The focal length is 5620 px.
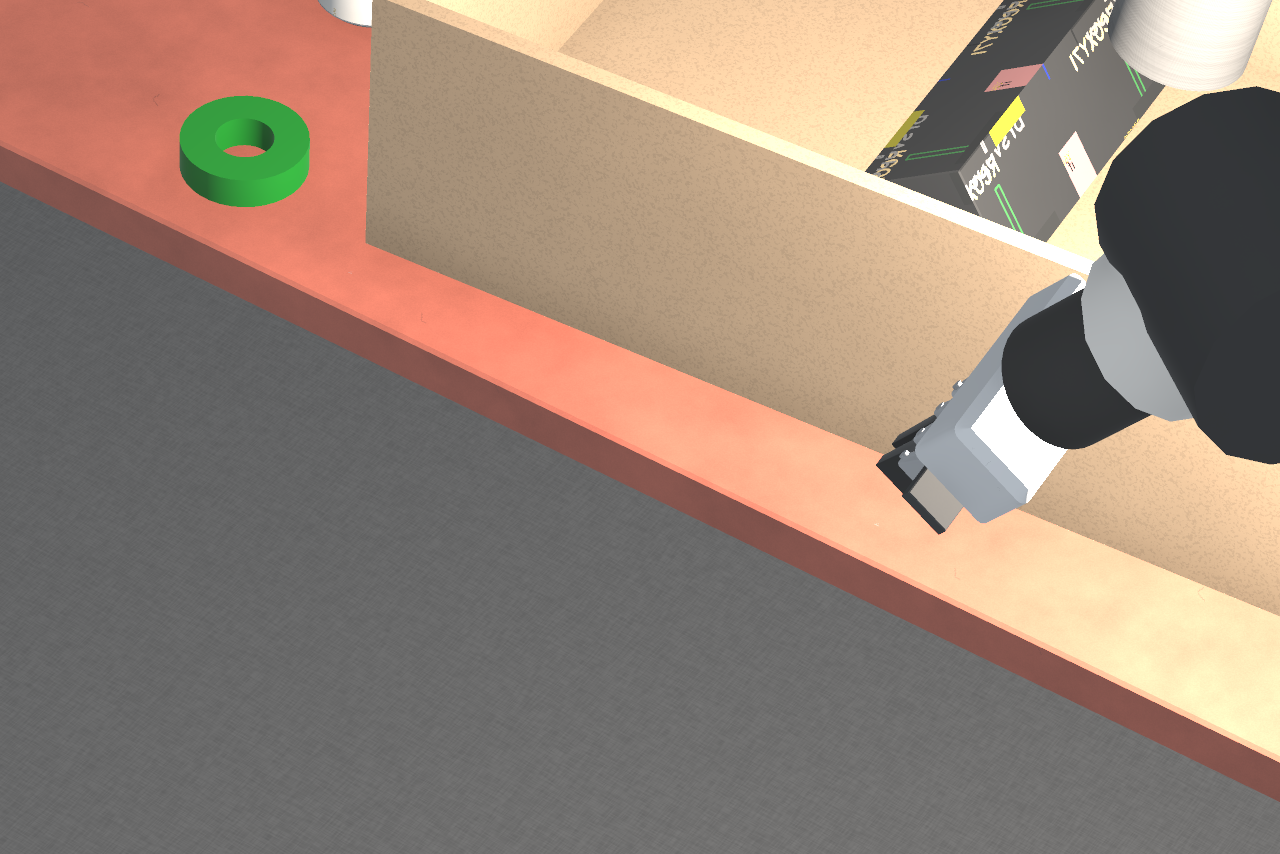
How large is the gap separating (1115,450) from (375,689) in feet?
3.245

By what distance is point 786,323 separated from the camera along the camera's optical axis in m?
2.871

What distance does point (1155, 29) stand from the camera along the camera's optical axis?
2.974m

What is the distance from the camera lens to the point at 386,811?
361.7cm

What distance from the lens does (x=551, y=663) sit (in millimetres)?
3722

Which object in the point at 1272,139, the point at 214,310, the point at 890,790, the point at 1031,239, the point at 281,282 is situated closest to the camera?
the point at 1272,139

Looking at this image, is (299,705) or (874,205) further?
(299,705)

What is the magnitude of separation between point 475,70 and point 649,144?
10.2cm

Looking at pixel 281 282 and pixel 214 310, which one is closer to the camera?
pixel 281 282

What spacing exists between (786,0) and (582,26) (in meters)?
0.119

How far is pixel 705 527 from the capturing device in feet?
12.544

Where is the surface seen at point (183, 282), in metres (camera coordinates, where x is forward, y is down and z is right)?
(3.975, -0.102, -0.323)

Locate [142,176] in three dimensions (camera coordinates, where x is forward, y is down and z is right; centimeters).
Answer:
(302.1, -13.5, -26.8)

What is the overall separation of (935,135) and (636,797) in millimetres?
802

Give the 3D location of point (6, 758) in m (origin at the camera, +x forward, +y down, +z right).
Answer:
(3.633, 0.214, -0.410)

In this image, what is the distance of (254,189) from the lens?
2.999 metres

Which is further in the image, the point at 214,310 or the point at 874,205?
the point at 214,310

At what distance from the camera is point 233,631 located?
3.727 metres

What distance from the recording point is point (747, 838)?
3.617 m

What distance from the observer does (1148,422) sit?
109.76 inches

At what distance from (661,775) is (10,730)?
0.424m

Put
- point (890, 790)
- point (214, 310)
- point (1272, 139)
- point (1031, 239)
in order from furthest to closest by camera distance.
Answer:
point (214, 310)
point (890, 790)
point (1031, 239)
point (1272, 139)

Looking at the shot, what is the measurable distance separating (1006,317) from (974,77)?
0.803 feet
